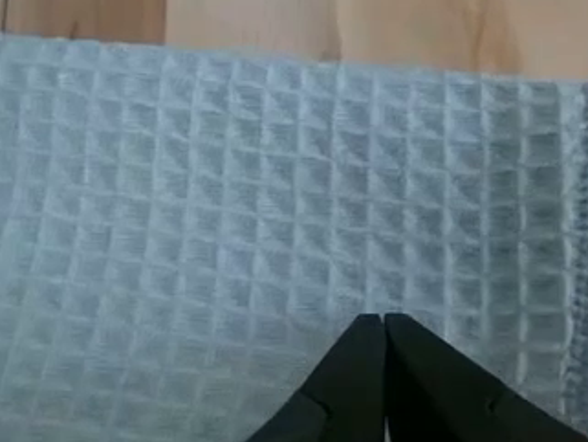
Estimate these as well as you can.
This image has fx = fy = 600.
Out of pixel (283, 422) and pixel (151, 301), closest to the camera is pixel (283, 422).
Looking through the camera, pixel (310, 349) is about 12 centimetres away.
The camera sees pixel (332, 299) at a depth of 12 centimetres.
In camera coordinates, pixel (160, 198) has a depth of 13 centimetres.
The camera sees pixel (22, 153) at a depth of 14 centimetres.
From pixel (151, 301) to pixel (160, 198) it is 2 centimetres.
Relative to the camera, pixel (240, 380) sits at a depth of 12 centimetres.
